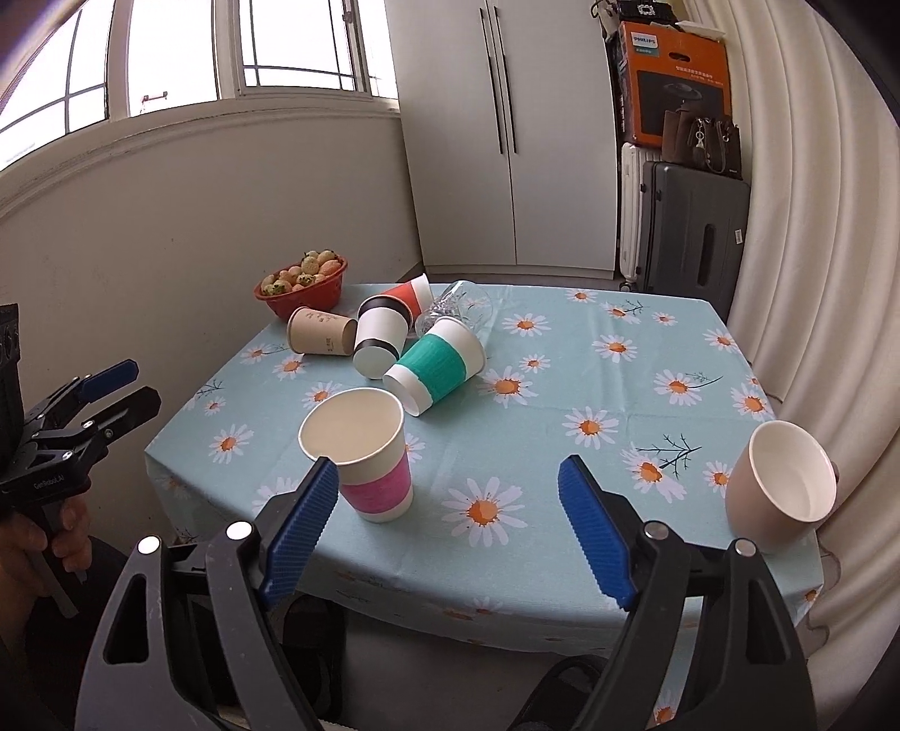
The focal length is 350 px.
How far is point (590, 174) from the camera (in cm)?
126.8
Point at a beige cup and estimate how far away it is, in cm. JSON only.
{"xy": [323, 333], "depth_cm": 43.9}
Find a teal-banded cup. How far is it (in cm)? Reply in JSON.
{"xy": [448, 353], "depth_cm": 33.9}
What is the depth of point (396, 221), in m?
1.54
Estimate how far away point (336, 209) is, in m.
1.12
